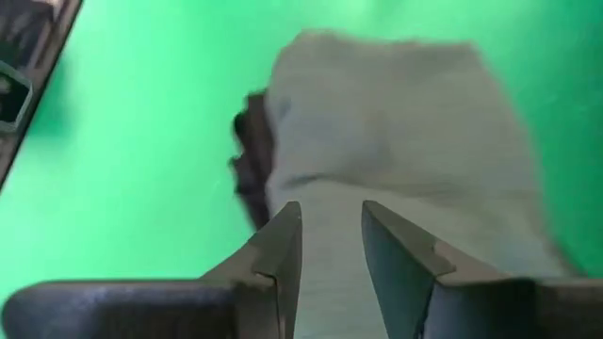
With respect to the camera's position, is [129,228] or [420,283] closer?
[420,283]

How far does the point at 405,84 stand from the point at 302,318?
0.172m

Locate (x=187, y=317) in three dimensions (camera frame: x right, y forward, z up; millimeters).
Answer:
(-13, 35, -17)

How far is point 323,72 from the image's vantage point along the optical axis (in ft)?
0.682

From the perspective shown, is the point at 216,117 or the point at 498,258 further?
the point at 216,117

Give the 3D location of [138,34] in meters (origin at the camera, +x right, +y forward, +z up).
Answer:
(-0.159, 0.294, 0.132)

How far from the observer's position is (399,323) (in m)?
0.075

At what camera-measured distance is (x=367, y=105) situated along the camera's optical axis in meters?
0.204

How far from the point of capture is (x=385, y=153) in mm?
198

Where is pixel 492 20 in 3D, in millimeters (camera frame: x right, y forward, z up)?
(204, 324, 161)

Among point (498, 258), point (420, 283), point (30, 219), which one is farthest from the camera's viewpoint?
point (30, 219)

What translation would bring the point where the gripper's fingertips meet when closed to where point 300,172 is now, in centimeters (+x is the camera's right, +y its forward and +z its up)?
(-1.2, 8.5, 1.7)

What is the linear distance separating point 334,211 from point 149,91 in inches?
8.21

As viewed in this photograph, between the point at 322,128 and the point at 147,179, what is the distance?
0.524ft

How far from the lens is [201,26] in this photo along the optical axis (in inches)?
11.79

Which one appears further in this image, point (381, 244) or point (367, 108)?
point (367, 108)

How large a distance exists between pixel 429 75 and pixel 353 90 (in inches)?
2.59

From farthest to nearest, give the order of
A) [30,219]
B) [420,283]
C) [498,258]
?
1. [30,219]
2. [498,258]
3. [420,283]

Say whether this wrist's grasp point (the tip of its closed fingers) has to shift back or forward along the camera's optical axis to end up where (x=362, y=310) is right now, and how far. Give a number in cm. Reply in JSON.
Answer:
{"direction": "forward", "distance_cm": 5.9}

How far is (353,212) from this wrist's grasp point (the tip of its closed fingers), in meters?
0.079

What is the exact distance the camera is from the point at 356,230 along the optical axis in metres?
0.180

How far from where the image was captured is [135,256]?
24.0 cm

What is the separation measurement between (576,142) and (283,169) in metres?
0.290

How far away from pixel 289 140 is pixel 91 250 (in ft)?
0.596

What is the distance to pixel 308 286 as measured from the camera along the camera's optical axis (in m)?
0.171

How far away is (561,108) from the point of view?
0.299 m

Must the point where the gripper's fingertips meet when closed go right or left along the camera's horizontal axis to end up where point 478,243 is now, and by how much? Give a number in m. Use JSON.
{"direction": "right", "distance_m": 0.093}
